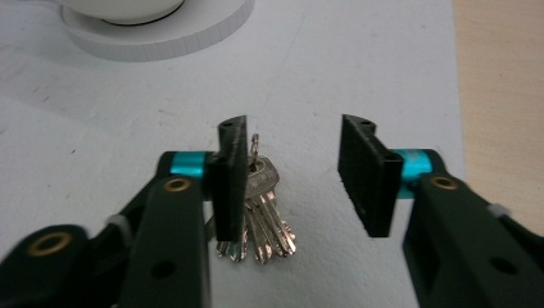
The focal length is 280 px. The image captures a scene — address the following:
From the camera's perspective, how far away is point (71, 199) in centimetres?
14.7

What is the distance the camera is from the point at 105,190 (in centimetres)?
14.9

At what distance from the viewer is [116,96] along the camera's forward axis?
19.1 cm

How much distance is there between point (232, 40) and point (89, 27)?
0.11 meters

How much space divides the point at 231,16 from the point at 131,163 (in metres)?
0.14

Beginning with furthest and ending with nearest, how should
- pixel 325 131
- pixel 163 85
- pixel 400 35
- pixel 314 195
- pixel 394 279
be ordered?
pixel 400 35
pixel 163 85
pixel 325 131
pixel 314 195
pixel 394 279

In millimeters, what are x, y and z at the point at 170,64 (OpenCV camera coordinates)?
(-76, -67, 209)

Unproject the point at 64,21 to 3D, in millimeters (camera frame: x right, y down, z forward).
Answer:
(-167, -107, 224)

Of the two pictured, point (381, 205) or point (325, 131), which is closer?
point (381, 205)

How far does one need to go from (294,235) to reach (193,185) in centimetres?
7.0

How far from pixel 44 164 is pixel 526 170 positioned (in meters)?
0.27

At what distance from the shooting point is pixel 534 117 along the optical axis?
0.18 m

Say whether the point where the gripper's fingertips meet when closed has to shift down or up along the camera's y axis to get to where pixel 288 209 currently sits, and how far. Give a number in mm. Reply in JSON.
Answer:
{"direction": "down", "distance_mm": 22}

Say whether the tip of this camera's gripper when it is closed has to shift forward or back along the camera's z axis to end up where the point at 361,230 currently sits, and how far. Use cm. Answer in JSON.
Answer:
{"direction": "forward", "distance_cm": 2.2}

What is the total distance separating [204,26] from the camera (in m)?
0.21

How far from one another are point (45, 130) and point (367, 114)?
20.4 cm

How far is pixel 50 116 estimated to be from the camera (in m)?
0.18

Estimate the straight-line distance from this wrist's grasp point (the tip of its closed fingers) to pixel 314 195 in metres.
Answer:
0.04

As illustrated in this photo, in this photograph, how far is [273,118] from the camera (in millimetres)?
176

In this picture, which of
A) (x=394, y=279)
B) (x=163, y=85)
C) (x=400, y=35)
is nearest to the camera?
(x=394, y=279)

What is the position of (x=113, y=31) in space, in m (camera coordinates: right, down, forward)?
(-0.122, -0.094, 0.214)

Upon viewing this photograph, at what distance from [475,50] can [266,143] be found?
20.4cm

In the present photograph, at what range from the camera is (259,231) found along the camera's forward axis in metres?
0.13

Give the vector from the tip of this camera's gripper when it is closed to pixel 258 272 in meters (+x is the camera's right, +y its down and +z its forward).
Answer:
(-0.015, 0.047, 0.012)

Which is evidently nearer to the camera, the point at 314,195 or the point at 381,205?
the point at 381,205

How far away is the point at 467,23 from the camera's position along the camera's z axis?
0.860ft

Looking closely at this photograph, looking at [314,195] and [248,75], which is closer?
[314,195]
